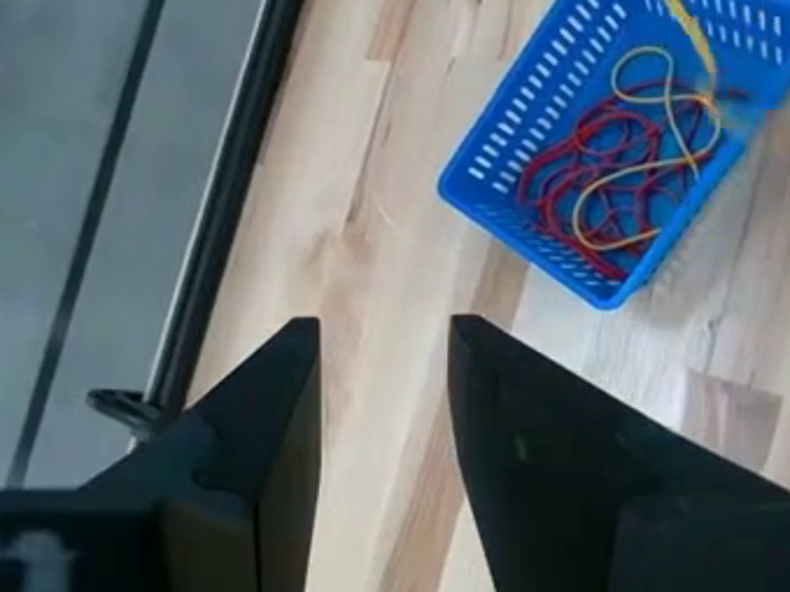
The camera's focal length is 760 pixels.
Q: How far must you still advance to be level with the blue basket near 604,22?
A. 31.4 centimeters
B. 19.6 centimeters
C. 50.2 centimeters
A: A. 31.4 centimeters
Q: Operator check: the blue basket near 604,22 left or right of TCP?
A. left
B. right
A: B. right
